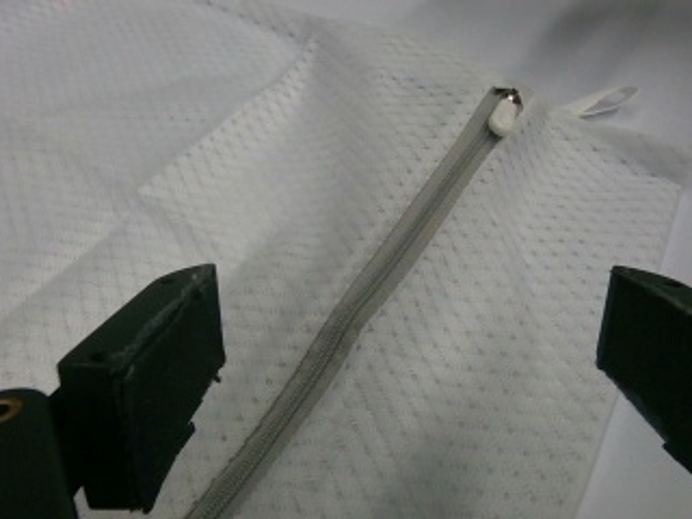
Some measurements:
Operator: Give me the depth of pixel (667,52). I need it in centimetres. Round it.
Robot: 25 cm
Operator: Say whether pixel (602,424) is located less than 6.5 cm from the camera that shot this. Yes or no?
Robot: No
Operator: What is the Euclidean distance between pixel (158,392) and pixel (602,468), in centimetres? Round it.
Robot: 13 cm
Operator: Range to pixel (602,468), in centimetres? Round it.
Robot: 13 cm
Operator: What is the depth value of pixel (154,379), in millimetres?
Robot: 72 mm
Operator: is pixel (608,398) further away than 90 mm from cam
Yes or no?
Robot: Yes
